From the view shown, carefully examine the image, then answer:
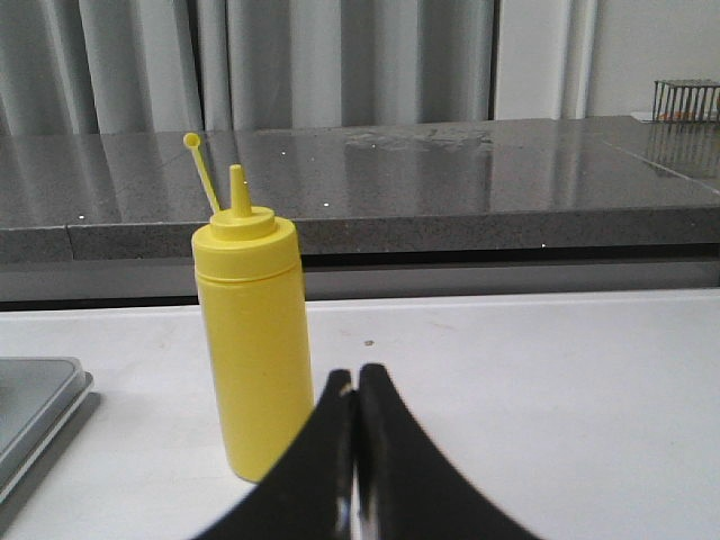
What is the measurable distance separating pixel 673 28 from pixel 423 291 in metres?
0.813

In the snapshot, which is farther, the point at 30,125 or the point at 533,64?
the point at 30,125

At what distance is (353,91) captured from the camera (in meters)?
1.156

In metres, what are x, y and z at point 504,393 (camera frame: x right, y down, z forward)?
(0.117, 0.107, 0.438)

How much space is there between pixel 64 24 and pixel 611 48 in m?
1.050

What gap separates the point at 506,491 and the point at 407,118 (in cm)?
92.4

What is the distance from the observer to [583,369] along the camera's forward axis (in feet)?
1.522

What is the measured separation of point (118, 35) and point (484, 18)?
0.723m

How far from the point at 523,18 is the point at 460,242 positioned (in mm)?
668

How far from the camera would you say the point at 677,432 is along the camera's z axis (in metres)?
0.388

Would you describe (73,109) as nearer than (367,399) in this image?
No

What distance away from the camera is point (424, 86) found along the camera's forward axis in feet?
3.697

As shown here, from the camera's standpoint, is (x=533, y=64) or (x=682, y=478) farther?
(x=533, y=64)

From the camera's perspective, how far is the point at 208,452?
0.389 meters

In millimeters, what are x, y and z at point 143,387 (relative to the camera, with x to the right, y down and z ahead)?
(-179, 109, 468)

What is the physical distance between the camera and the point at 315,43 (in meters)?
1.133

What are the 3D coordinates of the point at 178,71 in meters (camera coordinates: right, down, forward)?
(-0.355, -0.370, 1.112)

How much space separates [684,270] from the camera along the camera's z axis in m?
0.586

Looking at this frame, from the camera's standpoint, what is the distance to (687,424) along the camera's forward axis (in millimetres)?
395

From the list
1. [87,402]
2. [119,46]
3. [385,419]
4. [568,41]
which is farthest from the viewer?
[119,46]

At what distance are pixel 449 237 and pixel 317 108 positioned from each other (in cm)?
70.1

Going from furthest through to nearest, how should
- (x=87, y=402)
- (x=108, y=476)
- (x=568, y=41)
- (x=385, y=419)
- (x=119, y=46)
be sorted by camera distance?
(x=119, y=46), (x=568, y=41), (x=87, y=402), (x=108, y=476), (x=385, y=419)

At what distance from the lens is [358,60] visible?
1.143m
